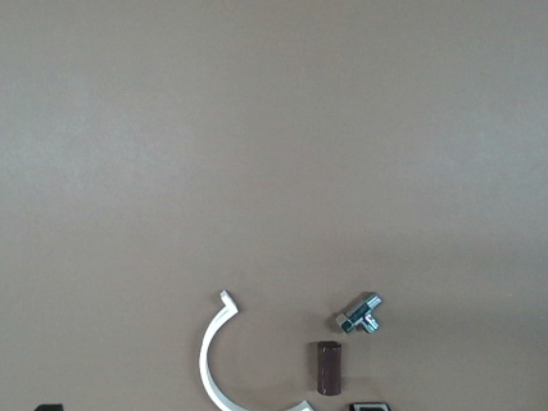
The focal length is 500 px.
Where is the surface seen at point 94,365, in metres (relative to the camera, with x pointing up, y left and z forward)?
(-0.200, 0.226, 0.596)

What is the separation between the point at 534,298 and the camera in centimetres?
63.5

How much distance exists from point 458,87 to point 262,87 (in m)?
0.235

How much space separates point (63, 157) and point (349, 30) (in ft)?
1.219

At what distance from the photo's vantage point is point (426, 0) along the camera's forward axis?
24.18 inches

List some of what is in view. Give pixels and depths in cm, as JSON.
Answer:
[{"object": "white arc clip", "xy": [223, 401], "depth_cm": 59.4}]

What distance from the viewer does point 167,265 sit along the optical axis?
60.0 centimetres

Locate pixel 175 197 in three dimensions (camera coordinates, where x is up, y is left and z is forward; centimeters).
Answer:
(1.0, 12.0, 59.9)

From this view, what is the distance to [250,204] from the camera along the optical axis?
0.606 metres

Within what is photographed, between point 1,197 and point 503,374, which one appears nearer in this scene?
point 1,197

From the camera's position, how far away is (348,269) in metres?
0.616

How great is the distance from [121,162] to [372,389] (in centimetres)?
42.1

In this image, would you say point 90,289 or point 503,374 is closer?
point 90,289

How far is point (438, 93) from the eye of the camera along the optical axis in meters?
0.618

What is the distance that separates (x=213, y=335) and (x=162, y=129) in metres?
0.259

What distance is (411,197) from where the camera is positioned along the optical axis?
0.619m

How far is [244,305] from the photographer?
608 mm
